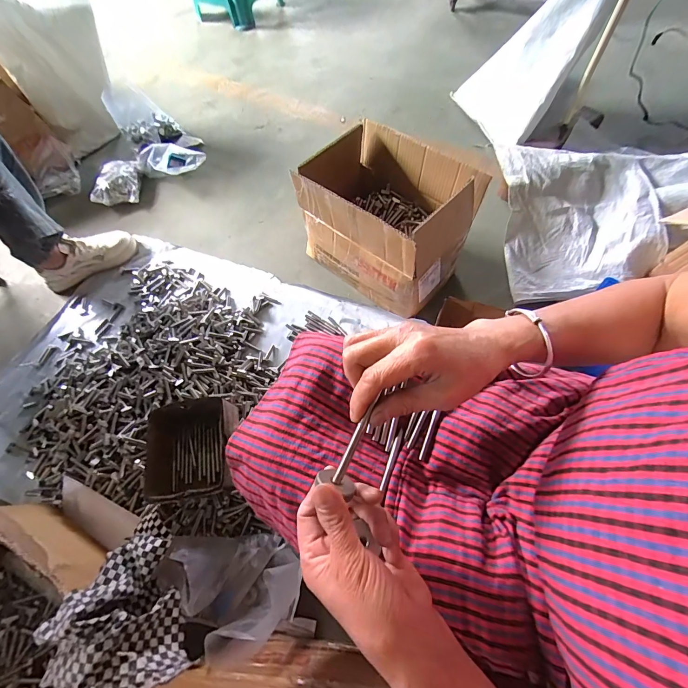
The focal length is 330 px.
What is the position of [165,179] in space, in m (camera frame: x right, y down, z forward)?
(-0.627, -0.576, 1.170)

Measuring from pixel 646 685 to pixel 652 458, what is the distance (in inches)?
4.09

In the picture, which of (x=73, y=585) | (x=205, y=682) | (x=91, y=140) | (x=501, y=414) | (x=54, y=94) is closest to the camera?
(x=501, y=414)

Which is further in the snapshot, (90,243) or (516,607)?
(90,243)

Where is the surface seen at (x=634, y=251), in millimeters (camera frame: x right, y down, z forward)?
(710, -226, 815)

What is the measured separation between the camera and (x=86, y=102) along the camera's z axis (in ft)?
3.852

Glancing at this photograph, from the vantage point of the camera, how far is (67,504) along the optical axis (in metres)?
0.659

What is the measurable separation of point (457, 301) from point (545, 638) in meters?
0.604

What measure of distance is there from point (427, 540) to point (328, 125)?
139.3 centimetres

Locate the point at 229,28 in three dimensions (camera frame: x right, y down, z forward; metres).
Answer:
(-0.532, -1.471, 1.557)

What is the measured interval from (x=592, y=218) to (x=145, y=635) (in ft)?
4.181

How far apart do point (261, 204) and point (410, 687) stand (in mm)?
1155

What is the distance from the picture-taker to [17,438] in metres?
0.763

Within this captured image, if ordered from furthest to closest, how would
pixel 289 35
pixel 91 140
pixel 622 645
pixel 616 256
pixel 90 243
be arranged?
1. pixel 289 35
2. pixel 91 140
3. pixel 90 243
4. pixel 616 256
5. pixel 622 645

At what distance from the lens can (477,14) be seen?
1561 millimetres

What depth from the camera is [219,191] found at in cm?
113.5

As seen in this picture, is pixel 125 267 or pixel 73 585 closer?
pixel 73 585

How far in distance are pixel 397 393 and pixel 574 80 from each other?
1.356 metres

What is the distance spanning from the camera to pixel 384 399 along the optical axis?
0.249 meters

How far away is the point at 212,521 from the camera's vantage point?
60.9 cm

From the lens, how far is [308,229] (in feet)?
2.773

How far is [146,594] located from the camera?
0.513 m

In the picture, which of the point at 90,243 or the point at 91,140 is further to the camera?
the point at 91,140
